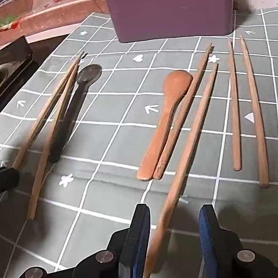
(1) Tell me how far it is between the wooden spoon @ column 166, row 122 and the point at column 246, row 183.
A: 0.250 meters
B: 0.415 meters
C: 0.151 meters
D: 0.091 meters
Solution: D
(2) Is the separation between the long chopstick @ column 186, row 154 and the camera under 0.4 meters?
A: No
B: Yes
Solution: B
(3) So which is further, the wooden spoon @ column 166, row 122 or the purple utensil holder @ column 169, row 0?
A: the wooden spoon
B: the purple utensil holder
Solution: B
(4) Give me the range from the camera to the point at column 3, row 266.
A: 0.157 meters
B: 0.330 meters
C: 0.075 meters
Solution: A
(5) What's the range from the camera to the point at column 212, row 195?
A: 0.250 meters
B: 0.157 meters
Solution: B
(6) I'd like to know the distance between the long chopstick @ column 186, row 154 and the purple utensil holder @ column 169, row 0.
A: 0.355 meters
B: 0.229 meters
C: 0.095 meters
D: 0.147 meters
Solution: B
(7) depth from camera for the point at column 72, row 92
A: 0.293 meters
B: 0.460 meters
Solution: A
(8) is the camera less than 0.23 meters away from the point at column 66, row 68
A: No
B: Yes
Solution: A
